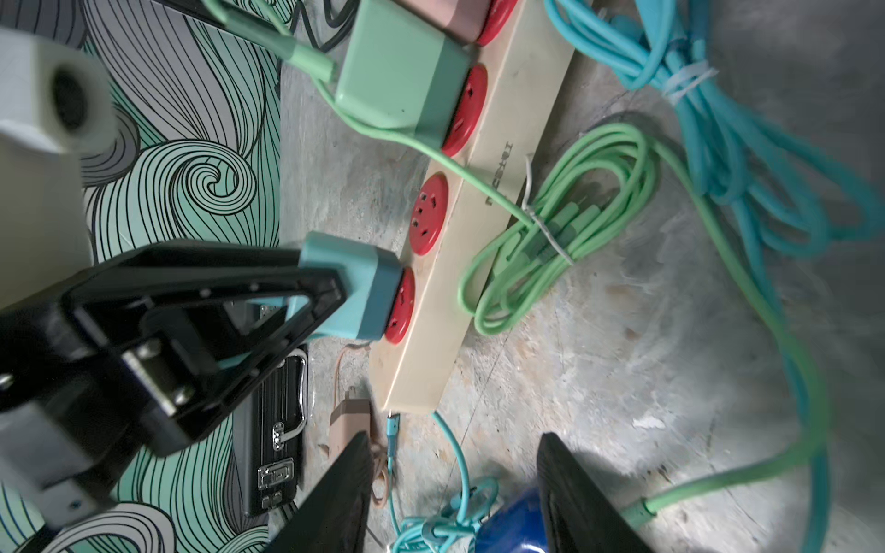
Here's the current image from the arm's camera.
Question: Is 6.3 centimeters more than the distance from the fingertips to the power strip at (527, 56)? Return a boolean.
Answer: False

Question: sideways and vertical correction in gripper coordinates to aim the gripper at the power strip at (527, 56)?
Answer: Right by 2.9 centimeters and up by 10.4 centimeters

